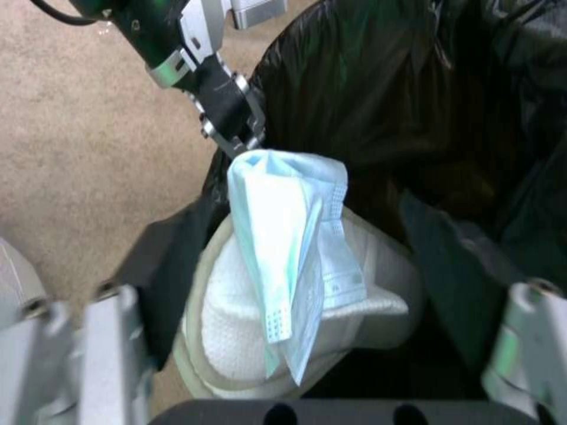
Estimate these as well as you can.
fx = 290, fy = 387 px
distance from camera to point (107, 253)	41.7 cm
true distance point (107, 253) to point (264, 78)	33.1 cm
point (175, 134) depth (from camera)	52.7 cm
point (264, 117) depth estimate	23.4 cm
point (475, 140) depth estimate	17.1 cm
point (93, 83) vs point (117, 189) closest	Point (117, 189)
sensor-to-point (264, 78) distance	23.0 cm
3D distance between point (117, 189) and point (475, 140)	48.5 cm
